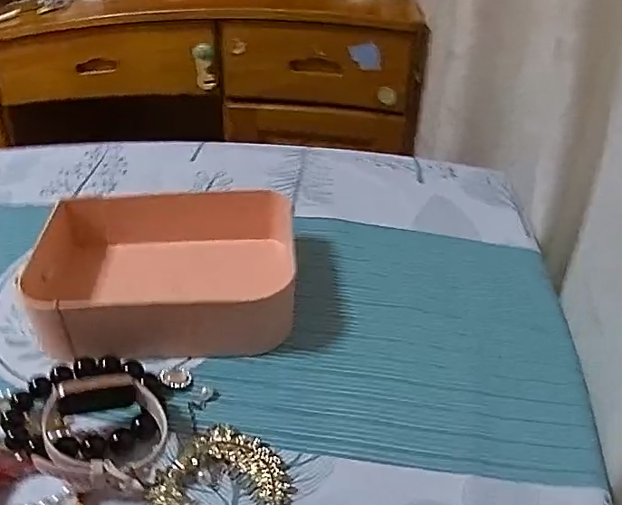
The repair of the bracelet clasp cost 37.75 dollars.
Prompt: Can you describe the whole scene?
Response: An empty peach-pink box sits on a surface covered with a teal and white cloth printed with trees. A beaded bracelet, a pale wristband and a gold-coloured piece of jewellery lie in front of it. Behind are a wooden piece of furniture with drawers and a pale curtain.

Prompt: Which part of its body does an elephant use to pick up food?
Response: An elephant uses its trunk to pick up food.

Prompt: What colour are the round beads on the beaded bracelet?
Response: Mostly black

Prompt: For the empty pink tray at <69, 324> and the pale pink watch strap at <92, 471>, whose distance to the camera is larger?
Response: the empty pink tray

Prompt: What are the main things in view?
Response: Open box, bracelets, wristband, patterned cloth, wooden furniture, curtain

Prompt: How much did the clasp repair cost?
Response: The clasp repair cost 37.75 dollars.

